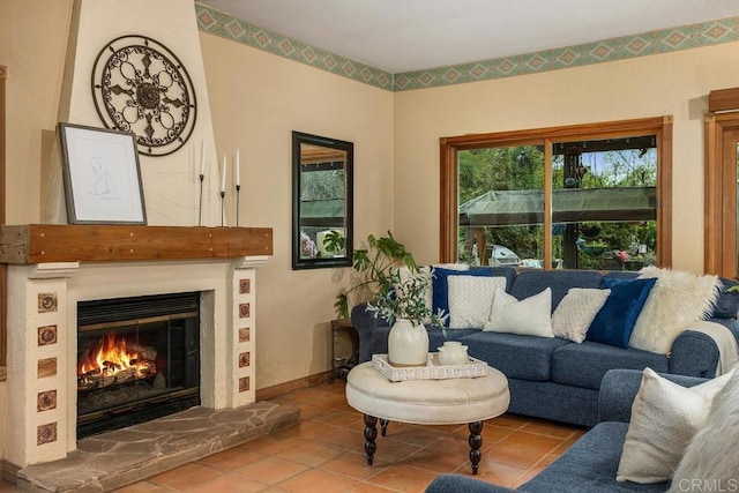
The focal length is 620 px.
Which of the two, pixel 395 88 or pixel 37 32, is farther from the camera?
pixel 395 88

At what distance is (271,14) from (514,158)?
244cm

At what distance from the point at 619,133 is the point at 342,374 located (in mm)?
2974

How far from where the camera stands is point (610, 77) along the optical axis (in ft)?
16.0

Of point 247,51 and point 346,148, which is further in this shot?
point 346,148

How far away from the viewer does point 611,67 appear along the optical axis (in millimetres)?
4891

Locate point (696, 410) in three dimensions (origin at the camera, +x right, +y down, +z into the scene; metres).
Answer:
(0.92, 0.46, 1.74)

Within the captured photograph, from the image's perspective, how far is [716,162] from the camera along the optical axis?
4484 mm

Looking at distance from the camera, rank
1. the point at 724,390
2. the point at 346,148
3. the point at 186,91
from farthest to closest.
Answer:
the point at 346,148, the point at 186,91, the point at 724,390

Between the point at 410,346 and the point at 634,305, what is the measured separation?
164 cm

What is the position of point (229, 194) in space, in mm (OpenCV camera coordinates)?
(-990, -367, 4371)

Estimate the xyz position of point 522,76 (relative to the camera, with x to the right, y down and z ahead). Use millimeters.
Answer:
(1310, -1454, 5305)

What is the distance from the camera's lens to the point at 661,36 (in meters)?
4.66

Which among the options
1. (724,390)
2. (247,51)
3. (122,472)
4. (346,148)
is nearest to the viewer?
(724,390)

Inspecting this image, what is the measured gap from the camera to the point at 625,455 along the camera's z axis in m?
1.84

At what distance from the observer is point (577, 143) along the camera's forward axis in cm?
516

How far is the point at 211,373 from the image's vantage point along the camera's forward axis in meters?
3.94

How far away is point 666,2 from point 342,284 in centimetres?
324

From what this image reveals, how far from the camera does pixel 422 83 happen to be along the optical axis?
586 centimetres

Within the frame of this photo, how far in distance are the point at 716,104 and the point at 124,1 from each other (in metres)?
3.94

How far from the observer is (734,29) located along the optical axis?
437cm

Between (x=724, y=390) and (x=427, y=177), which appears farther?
(x=427, y=177)

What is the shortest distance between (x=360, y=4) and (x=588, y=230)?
258 centimetres
